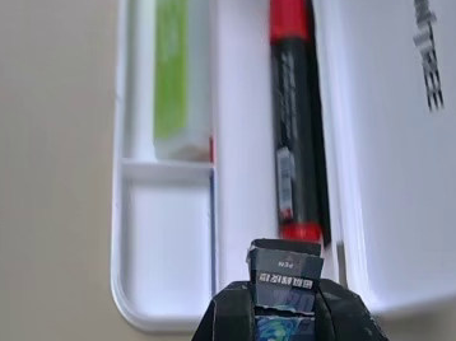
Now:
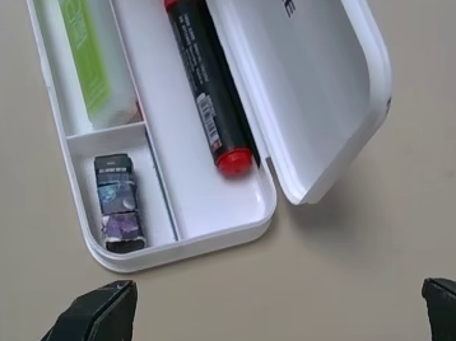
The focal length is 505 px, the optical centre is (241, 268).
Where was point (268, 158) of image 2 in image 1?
[340, 243]
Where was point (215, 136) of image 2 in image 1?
[288, 203]
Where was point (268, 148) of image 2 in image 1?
[343, 233]
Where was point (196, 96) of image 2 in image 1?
[278, 148]
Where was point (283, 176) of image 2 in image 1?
[352, 270]
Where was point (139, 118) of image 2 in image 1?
[208, 158]
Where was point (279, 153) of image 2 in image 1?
[353, 242]
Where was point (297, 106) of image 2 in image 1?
[390, 199]
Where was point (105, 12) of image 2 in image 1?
[203, 28]
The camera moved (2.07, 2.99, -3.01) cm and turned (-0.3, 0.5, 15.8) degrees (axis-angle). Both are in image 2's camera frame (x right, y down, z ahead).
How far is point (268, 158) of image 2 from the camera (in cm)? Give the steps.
In image 1: (340, 243)
Lens distortion: small
Without the rotation = (340, 243) rotated by (0.3, -0.5, -15.8) degrees = (325, 215)
Disparity in x = 325 - 268 = 57 px
Pixels from centre = 325 - 241 = 84 px
Depth = (focal length * move right - pixels from centre * move ahead) / disparity = (505 * 2.07 - 84 * (-3.01)) / 57 = (1045.35 - (-252.84)) / 57 = 1298.19 / 57 = 22.8 cm
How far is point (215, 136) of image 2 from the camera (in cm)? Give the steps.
In image 1: (288, 203)
Lens distortion: small
Without the rotation = (288, 203) rotated by (0.3, -0.5, -15.8) degrees = (264, 191)
Disparity in y = 191 - 136 = 55 px
Pixels from centre = 191 - 268 = -77 px
Depth = (focal length * move down - pixels from centre * move ahead) / disparity = (505 * 2.99 - (-77) * (-3.01)) / 55 = (1509.95 - 231.77) / 55 = 1278.18 / 55 = 23.2 cm
